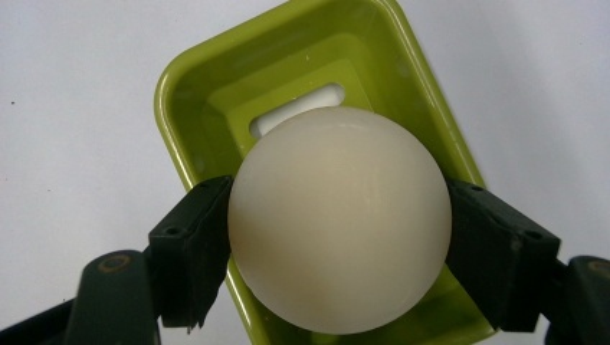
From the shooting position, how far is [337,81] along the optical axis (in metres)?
0.13

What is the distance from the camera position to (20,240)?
0.489 feet

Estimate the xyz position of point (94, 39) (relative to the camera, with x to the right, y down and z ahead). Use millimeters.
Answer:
(-100, -63, 148)

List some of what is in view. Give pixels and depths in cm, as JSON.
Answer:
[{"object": "green tray", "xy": [194, 92], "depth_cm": 11.6}]

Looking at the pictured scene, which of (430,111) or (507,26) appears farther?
(507,26)

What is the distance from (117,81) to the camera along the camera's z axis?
0.15 metres

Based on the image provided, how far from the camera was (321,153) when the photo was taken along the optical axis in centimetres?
7.8

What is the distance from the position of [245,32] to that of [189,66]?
23mm

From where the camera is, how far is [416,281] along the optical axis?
7.9 centimetres

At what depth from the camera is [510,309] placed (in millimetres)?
65

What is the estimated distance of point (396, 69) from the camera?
109mm

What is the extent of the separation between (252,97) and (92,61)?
0.276ft

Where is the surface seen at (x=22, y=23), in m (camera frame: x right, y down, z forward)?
(-0.136, -0.072, 0.151)

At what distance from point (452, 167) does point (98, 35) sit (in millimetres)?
166

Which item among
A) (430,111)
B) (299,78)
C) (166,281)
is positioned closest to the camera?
(166,281)

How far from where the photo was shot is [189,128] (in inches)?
4.45

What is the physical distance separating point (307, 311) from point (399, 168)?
43mm

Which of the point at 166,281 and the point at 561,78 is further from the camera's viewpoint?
the point at 561,78
